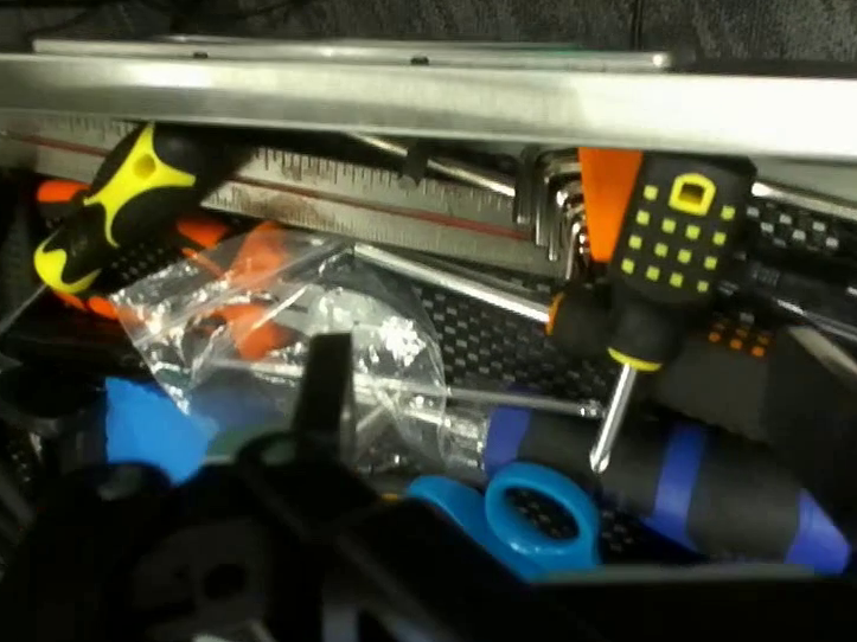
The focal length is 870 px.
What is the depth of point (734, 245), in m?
0.282
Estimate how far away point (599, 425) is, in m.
0.321
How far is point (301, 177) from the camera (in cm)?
32.9
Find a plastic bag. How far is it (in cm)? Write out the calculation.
Position in the image: (222, 318)
Edge pixels: (268, 397), (320, 235)
Span in pixels = √((320 − 268)² + (397 − 235)²) = 170 px
True span ≈ 6.9 cm
Distance from the camera = focal length × true span ÷ span in pixels = 870 × 6.9 ÷ 170 = 35.3 cm
